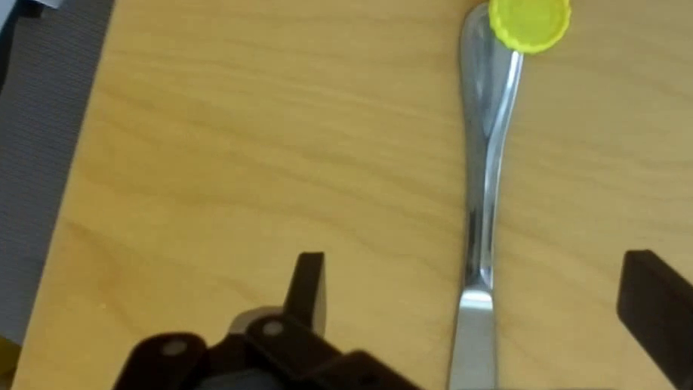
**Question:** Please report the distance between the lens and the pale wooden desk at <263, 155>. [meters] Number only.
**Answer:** 0.243

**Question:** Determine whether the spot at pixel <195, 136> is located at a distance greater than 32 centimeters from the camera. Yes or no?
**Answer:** no

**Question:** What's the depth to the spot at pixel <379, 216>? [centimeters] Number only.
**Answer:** 24.0

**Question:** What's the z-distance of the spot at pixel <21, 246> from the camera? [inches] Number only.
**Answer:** 22.2

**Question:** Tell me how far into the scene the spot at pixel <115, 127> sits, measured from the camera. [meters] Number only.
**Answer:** 0.249

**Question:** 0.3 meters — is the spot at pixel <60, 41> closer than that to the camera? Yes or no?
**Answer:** no

